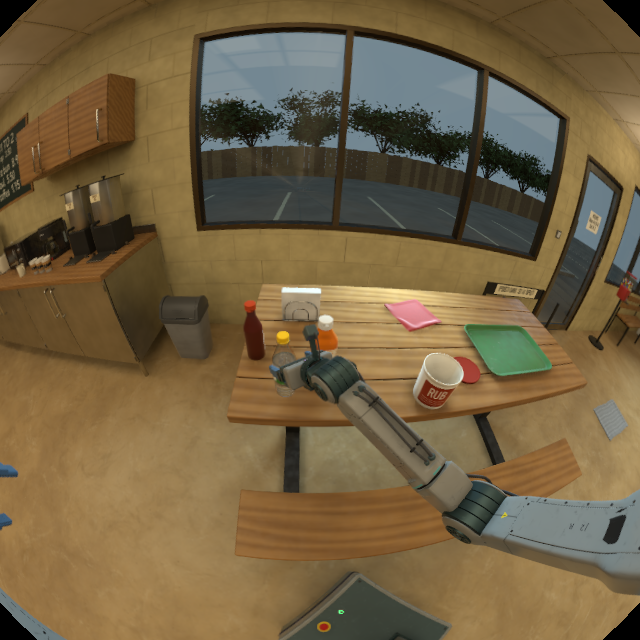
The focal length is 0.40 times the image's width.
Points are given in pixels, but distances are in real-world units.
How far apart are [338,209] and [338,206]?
0.070 ft

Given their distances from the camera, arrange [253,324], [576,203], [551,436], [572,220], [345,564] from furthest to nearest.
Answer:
1. [572,220]
2. [576,203]
3. [551,436]
4. [345,564]
5. [253,324]

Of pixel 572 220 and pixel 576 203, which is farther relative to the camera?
pixel 572 220

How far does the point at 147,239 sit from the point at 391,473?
2.19m

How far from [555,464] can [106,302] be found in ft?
8.49

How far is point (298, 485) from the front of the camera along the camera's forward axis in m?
1.11

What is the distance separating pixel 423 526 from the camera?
2.068 ft

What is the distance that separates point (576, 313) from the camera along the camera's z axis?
2242mm

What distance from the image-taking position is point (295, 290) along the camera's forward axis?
961mm

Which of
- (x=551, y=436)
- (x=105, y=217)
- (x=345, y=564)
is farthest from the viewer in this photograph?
(x=551, y=436)

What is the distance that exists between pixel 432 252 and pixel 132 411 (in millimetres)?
2482

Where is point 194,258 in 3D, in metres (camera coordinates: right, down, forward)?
(-0.968, -0.474, 1.785)

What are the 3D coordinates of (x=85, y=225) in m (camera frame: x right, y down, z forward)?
(-1.683, -0.678, 1.209)

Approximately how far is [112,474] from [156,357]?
1.01 m

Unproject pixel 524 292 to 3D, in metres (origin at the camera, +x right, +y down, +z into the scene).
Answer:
(1.941, -0.261, 1.894)

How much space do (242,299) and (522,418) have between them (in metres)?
2.45

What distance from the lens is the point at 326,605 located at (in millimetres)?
510

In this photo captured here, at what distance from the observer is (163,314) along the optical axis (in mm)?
1548

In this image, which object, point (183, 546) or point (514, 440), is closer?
point (183, 546)

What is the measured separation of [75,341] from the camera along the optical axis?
1356 mm

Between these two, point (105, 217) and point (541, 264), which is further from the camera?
point (541, 264)

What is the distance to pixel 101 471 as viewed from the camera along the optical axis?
958 mm

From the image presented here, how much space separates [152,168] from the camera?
1.32 m
